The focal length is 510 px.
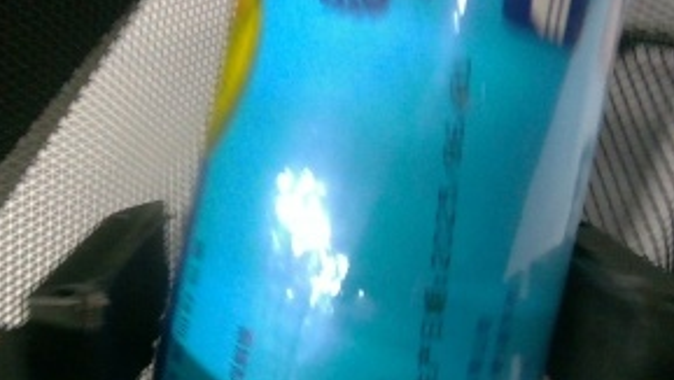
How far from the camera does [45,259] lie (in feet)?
0.697

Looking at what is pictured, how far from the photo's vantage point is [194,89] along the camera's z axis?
0.226m

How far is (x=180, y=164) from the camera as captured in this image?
215 mm

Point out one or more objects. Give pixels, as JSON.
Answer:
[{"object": "tray mesh", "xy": [26, 155]}, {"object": "tube", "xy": [399, 238]}]

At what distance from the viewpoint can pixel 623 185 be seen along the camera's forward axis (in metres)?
0.162

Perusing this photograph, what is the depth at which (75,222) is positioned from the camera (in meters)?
0.215

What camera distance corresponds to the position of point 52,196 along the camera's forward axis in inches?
8.65

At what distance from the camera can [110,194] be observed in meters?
0.217
